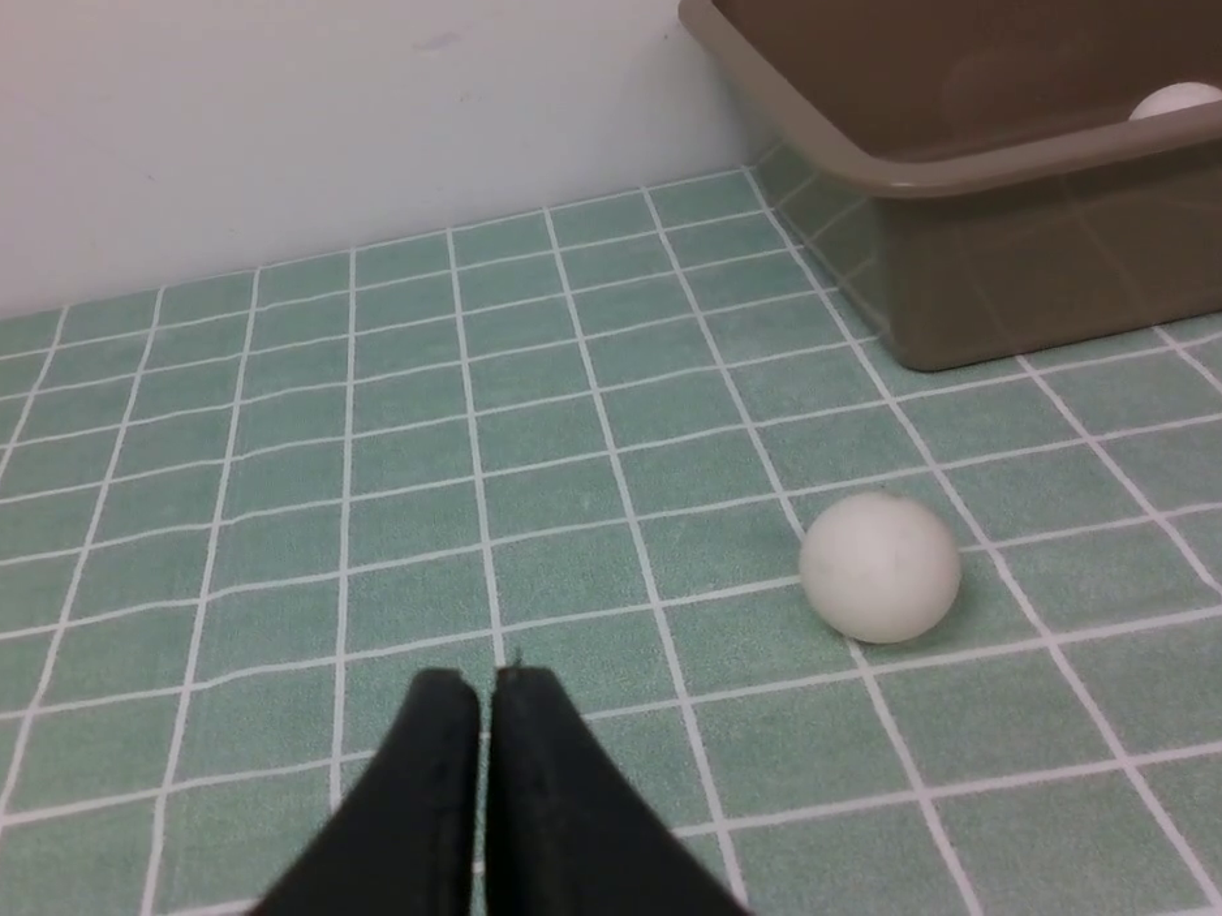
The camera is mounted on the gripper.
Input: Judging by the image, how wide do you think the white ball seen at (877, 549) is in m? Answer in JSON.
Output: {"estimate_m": 0.039}
